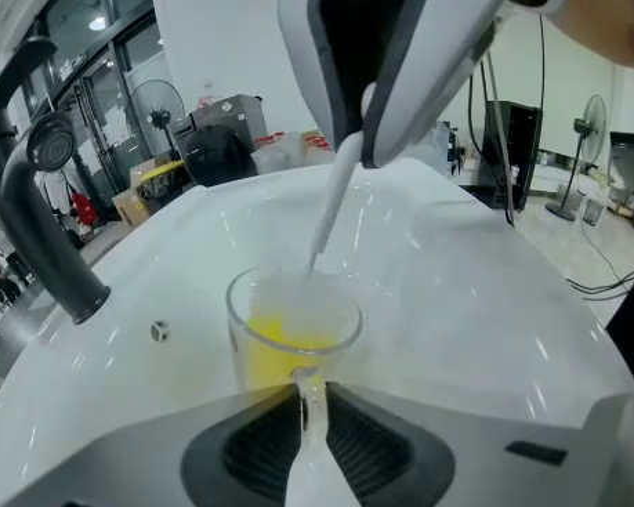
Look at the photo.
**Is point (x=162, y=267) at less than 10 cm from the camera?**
no

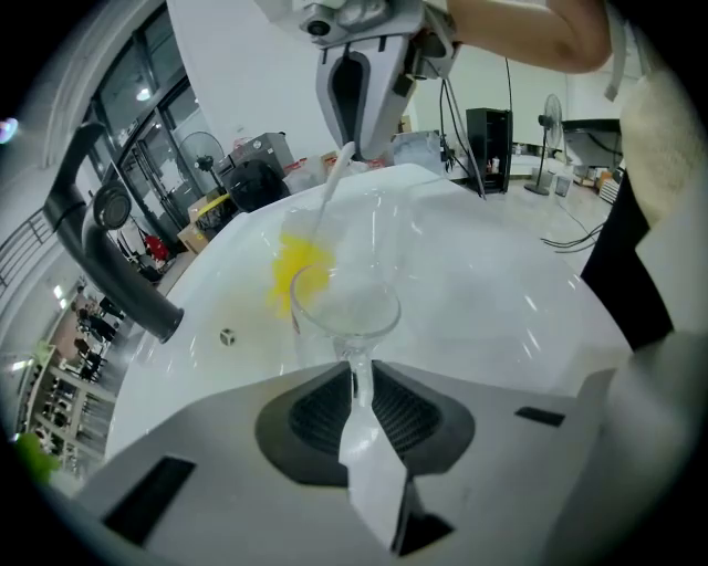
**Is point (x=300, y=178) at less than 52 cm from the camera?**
no

